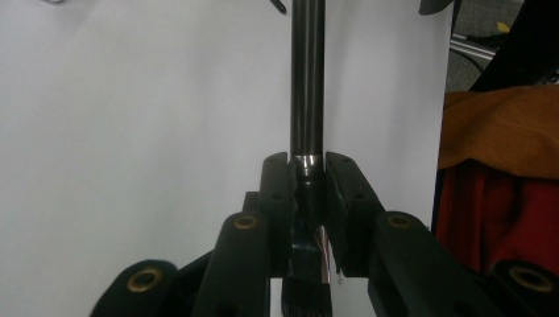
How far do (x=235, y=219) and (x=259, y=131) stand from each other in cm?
14.6

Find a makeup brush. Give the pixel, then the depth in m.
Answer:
[307,79], 0.080 m

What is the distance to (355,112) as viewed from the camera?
0.745ft

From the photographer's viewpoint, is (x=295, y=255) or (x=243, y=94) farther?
(x=243, y=94)

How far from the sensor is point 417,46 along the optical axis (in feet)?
0.851

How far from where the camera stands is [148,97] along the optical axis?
212mm

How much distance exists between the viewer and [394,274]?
58mm

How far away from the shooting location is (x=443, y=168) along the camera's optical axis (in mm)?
274

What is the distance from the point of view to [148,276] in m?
0.058

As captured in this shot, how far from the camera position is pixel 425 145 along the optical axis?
22.4 centimetres

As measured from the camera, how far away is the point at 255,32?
0.801ft

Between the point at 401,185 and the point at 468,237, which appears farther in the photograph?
the point at 468,237

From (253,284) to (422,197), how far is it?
7.50 inches

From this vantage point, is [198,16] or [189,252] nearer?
[189,252]

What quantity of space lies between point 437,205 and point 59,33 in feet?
1.161

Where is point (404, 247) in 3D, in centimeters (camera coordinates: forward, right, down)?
(6.1, 2.6, 1.9)

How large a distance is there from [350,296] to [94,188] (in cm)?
17.8

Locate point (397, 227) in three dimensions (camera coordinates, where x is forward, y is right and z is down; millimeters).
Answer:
(68, 28, 16)
